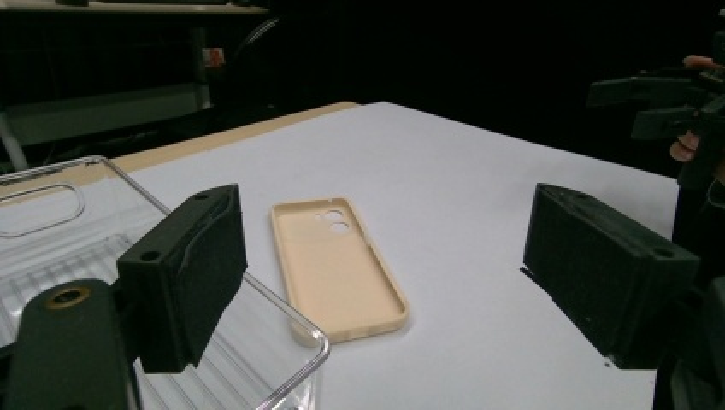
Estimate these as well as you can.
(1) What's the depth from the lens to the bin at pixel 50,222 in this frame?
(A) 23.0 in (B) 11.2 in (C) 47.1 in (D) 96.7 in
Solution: B
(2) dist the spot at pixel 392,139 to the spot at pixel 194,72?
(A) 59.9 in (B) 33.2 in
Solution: A
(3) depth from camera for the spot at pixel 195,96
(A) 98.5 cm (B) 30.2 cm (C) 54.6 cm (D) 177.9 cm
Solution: D
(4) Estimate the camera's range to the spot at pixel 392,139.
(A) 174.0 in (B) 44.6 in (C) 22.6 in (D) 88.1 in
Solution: C
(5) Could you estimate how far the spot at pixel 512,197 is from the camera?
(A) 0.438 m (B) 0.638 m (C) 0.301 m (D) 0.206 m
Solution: A
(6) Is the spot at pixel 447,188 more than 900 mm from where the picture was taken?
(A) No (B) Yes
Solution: A
